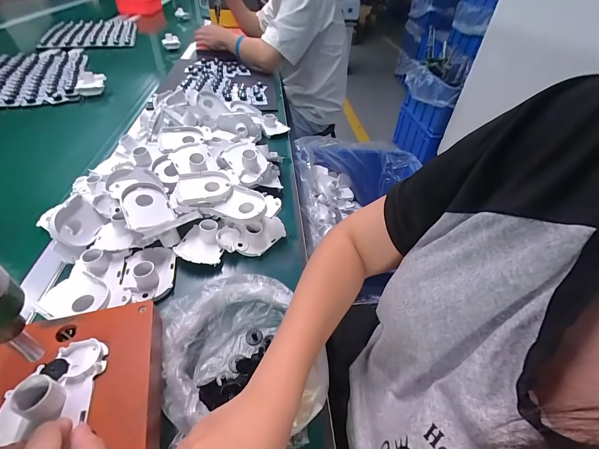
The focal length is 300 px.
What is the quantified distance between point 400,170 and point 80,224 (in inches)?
32.91

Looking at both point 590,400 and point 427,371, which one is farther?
point 427,371

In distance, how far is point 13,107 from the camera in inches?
29.51

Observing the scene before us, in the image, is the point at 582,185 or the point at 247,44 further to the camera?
the point at 247,44

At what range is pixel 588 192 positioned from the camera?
18.1 cm

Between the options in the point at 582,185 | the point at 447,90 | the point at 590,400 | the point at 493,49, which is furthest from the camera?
the point at 447,90

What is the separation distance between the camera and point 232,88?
92.4 cm

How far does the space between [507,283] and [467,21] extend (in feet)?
6.004

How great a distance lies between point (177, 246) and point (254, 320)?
16.3 centimetres

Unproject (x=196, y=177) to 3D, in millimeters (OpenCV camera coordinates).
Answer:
(-168, -77, 492)

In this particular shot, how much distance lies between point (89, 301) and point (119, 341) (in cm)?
11.3

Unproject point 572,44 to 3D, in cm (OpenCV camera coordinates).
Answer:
(107.7, -71.0, 118.7)

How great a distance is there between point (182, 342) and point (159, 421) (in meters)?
0.073

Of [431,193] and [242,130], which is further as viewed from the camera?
[242,130]

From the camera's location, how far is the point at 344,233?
374 mm

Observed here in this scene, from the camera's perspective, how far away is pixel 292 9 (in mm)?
907

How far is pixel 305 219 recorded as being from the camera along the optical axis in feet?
2.360

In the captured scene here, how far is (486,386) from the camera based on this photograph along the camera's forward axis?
0.637 ft

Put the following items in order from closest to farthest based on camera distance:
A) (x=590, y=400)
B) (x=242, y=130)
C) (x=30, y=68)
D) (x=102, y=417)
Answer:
(x=590, y=400) → (x=102, y=417) → (x=242, y=130) → (x=30, y=68)

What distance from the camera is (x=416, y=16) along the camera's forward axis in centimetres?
202.8

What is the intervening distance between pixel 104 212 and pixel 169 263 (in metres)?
0.148

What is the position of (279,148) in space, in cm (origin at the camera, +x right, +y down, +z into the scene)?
(-4.6, -17.4, 68.6)

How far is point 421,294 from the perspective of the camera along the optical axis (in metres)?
0.260
